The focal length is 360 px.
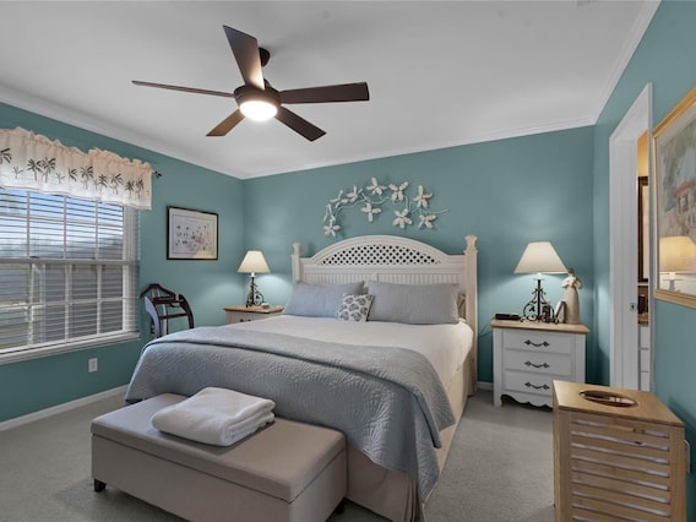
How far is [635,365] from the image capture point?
2575 mm

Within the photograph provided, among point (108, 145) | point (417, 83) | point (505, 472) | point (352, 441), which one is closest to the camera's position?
point (352, 441)

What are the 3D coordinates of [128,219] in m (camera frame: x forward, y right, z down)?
(3.59, -2.26, -0.42)

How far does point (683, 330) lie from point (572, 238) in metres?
2.04

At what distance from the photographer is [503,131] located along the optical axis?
141 inches

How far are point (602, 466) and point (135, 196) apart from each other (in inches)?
158

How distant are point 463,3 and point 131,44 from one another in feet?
6.28

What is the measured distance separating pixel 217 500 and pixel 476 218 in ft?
10.7

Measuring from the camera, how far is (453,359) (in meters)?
2.63

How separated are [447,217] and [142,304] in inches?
132

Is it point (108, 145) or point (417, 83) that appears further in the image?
point (108, 145)

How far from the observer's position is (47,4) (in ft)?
5.87

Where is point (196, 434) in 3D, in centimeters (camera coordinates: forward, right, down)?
(163, -70, 80)

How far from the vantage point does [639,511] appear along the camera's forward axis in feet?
4.52

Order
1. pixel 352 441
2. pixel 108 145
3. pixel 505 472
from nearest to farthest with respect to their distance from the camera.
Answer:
1. pixel 352 441
2. pixel 505 472
3. pixel 108 145

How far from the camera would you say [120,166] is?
11.1ft

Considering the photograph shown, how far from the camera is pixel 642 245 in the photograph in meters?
3.26

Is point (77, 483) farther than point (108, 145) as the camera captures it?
No

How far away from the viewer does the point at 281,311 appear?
14.5 feet

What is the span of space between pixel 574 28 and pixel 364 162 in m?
2.48

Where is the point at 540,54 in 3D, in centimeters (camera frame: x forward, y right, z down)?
(232, 122, -131)

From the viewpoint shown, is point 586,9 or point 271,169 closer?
point 586,9

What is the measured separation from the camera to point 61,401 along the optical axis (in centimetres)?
300
